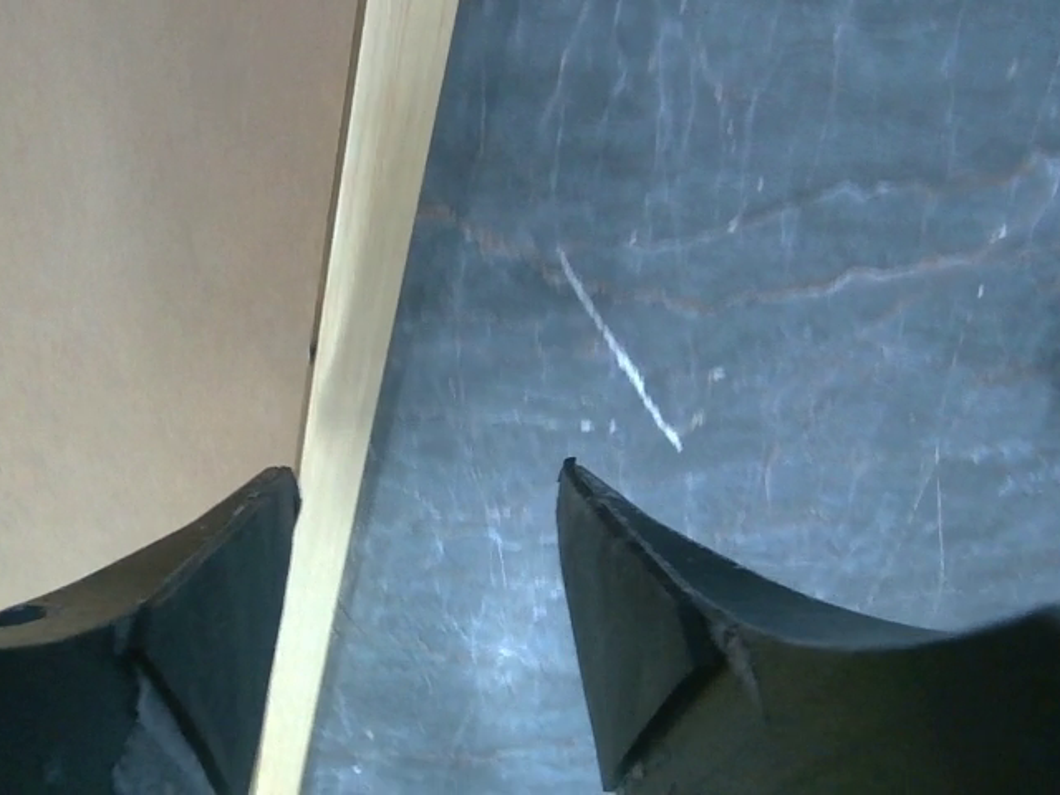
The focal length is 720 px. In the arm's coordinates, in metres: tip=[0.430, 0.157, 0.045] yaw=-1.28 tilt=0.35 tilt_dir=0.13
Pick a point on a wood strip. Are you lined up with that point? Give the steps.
Wood strip: pixel (403, 40)
Going straight down, the gripper lands at: (417, 391)
Gap right in the image ~ -0.002 m
Gap up in the image ~ 0.080 m
Image right, in the arm's axes = (cos(yaw), sin(yaw)) = (cos(-1.28), sin(-1.28)) = (0.287, -0.958)
Image up, in the arm's axes = (-sin(yaw), cos(yaw)) = (0.958, 0.287)
Move = gap right * image right + gap up * image up = -0.002 * (0.287, -0.958) + 0.080 * (0.958, 0.287) = (0.076, 0.025) m
Goal = tip + move = (0.430, 0.157) + (0.076, 0.025) = (0.506, 0.182) m
Distance to move = sqrt(0.076**2 + 0.025**2) = 0.080 m
Lined up (within 0.02 m)? 0.080 >= 0.02, so no
